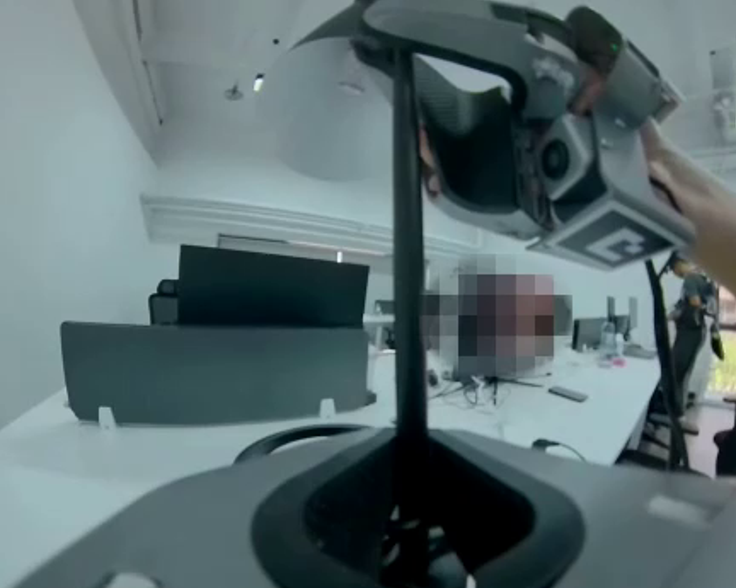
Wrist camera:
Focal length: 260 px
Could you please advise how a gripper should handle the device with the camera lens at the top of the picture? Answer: Hold it gently by its solid frame, keeping clear of the lens and the person's hand.
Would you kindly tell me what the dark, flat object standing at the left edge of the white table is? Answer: It is a desk divider panel.
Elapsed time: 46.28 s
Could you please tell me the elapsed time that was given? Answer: 46.28 s
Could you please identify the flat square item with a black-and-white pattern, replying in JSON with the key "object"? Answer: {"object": "square black-and-white marker"}
What is the depth value of the thin black stem located at column 408, row 253 (metres)? Answer: 0.10 m
